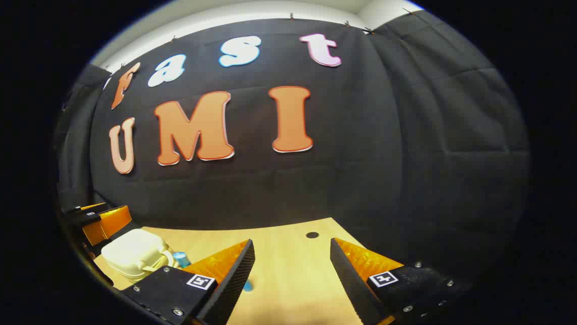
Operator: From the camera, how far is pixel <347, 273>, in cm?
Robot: approximately 8.4 centimeters
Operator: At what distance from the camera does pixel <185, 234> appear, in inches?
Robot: approximately 24.1 inches
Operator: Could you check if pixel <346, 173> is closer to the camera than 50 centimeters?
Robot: nope
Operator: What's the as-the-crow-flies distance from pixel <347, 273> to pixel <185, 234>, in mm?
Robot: approximately 827 millimeters
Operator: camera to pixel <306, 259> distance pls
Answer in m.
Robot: approximately 0.430 meters
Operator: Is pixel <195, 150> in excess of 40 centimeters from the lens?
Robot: yep
